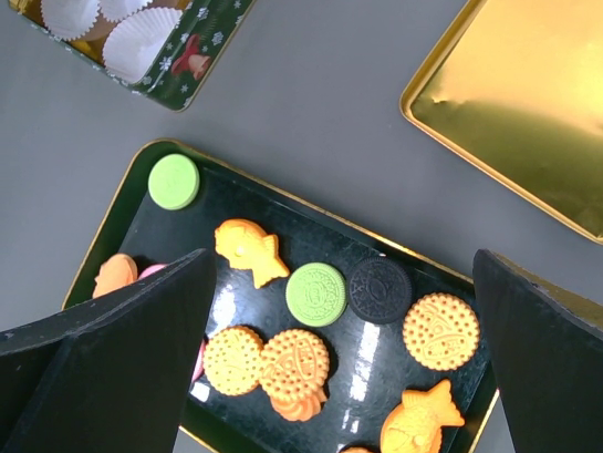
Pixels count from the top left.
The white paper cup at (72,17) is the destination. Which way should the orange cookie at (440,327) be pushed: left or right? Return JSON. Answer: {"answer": "left"}
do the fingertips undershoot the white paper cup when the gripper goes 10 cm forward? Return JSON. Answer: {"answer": true}
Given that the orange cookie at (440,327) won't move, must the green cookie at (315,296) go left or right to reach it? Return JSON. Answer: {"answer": "right"}
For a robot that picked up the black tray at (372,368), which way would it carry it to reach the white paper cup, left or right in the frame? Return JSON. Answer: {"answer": "left"}
